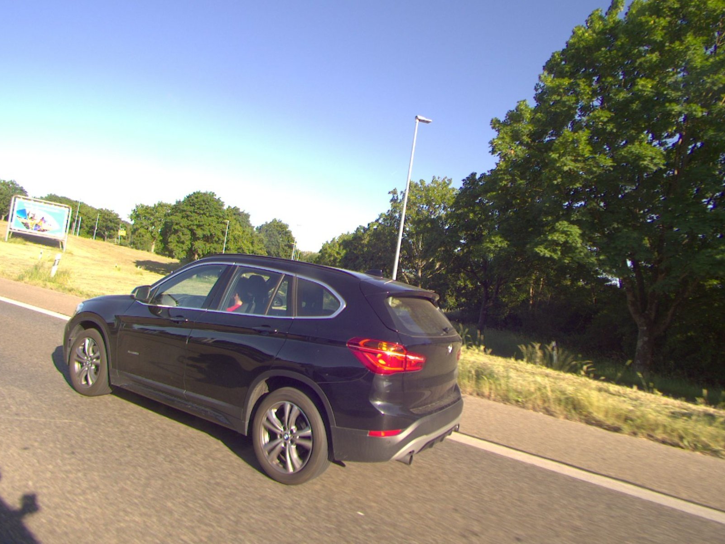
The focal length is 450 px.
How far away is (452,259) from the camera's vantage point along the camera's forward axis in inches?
1240

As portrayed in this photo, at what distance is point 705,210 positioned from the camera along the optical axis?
1605 cm

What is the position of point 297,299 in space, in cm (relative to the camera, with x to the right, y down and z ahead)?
(-56, 23, 385)

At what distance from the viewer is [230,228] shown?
76.2 meters

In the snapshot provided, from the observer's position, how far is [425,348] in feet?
9.34

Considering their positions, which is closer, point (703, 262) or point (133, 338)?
point (133, 338)

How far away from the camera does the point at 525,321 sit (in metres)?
38.2

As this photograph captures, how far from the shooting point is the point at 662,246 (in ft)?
68.4

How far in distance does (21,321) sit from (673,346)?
26.6 meters

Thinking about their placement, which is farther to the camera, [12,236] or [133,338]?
[12,236]

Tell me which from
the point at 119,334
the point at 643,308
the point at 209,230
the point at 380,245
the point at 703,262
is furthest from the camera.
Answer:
the point at 209,230

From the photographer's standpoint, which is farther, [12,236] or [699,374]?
[12,236]

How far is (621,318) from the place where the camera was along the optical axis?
26.9 m

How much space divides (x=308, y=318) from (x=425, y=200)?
123 ft

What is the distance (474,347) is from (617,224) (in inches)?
719

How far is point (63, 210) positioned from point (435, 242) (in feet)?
252

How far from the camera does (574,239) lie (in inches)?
684

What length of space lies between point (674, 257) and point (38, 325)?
64.1 feet

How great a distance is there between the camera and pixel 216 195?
72.7 m

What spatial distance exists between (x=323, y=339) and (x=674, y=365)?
27.2m

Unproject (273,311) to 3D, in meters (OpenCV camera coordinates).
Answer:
(-0.71, 0.30, 3.58)

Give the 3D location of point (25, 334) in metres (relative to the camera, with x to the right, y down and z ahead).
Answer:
(-5.35, 0.96, 7.05)

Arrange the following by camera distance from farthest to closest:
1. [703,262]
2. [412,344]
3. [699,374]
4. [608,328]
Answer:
[608,328], [699,374], [703,262], [412,344]
